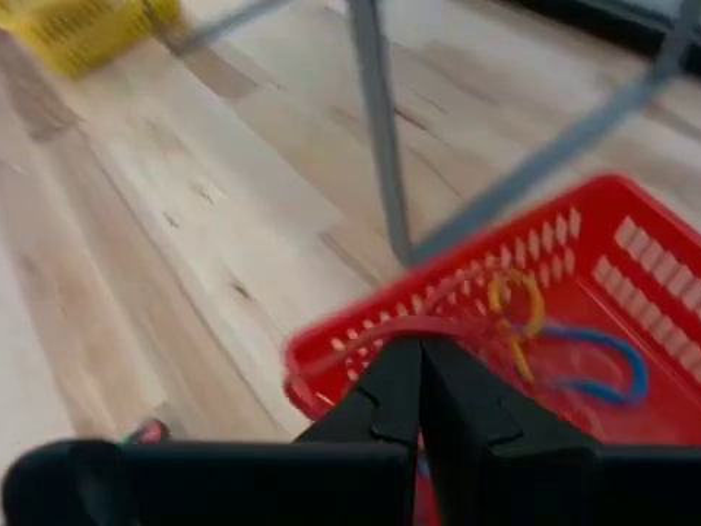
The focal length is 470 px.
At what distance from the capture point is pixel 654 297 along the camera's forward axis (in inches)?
7.41

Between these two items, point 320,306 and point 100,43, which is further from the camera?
point 100,43

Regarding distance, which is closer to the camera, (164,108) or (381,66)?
(381,66)

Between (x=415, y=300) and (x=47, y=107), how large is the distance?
382 millimetres

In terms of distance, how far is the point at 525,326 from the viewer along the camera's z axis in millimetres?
206

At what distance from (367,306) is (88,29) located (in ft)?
1.27

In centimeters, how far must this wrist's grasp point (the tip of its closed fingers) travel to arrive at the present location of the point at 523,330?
11.5

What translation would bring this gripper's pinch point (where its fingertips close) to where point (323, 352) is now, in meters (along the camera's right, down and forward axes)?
(-0.025, 0.014, 0.066)

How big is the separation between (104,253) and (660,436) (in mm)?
304

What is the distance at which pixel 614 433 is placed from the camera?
182mm

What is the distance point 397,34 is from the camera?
0.38m

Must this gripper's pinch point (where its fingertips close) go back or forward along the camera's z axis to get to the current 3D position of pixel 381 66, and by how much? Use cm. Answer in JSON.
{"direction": "forward", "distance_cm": 4.2}

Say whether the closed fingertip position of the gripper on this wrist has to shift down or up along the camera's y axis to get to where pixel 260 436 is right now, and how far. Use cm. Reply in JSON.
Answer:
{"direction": "down", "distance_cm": 5.8}

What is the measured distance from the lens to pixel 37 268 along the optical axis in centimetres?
29.9

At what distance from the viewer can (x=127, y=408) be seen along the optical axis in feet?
0.76

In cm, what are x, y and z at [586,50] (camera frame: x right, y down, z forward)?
(16.6, -14.9, 32.4)

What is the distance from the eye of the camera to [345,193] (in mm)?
287

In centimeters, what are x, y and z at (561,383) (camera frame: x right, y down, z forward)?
(9.0, 5.1, 19.6)

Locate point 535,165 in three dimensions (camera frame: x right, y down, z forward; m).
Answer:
(0.108, -0.057, 0.271)

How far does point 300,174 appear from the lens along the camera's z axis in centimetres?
30.3

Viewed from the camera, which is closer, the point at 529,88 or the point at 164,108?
the point at 529,88

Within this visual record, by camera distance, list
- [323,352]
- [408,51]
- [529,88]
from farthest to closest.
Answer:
[408,51], [529,88], [323,352]

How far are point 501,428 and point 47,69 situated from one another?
20.44 inches

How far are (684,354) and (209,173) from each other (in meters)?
0.28

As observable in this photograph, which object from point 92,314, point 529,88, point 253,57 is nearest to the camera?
point 92,314

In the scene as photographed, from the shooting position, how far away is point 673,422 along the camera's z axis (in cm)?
18.0

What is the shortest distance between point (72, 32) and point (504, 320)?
0.41 metres
